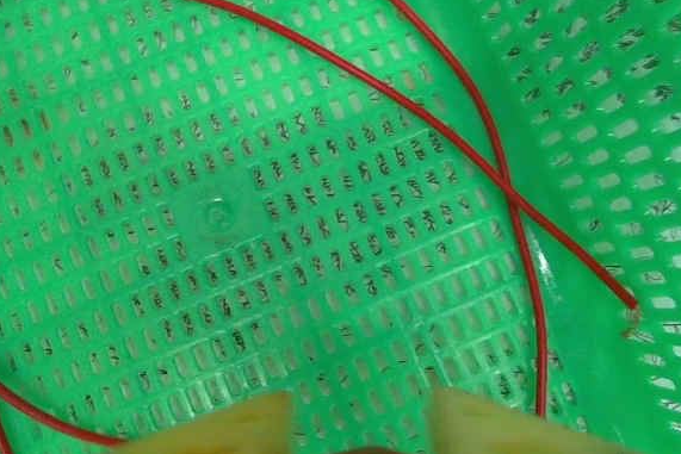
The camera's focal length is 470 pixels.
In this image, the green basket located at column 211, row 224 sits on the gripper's left.
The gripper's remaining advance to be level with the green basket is 7.1 centimeters.
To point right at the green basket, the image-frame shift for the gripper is up.
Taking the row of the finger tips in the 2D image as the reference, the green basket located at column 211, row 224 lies above it.
